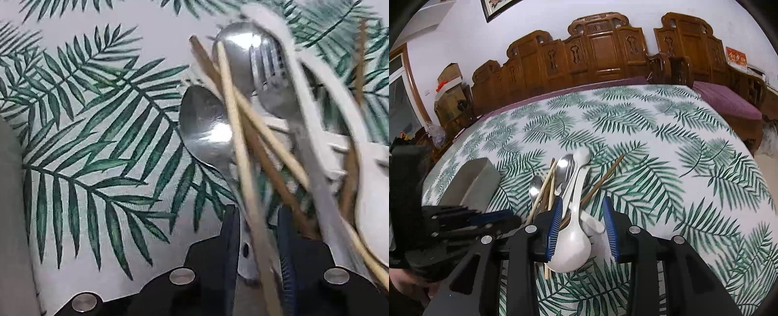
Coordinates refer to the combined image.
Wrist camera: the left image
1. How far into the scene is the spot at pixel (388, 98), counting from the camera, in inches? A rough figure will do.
Approximately 7 inches.
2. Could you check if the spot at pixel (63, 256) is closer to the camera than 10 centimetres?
No
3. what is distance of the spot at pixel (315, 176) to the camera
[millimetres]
153 millimetres from the camera.
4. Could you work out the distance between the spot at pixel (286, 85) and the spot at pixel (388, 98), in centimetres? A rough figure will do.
It's about 8 centimetres.
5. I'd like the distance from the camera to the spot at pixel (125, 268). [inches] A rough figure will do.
6 inches from the camera.
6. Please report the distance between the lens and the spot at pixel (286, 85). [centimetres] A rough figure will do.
About 19 centimetres from the camera.
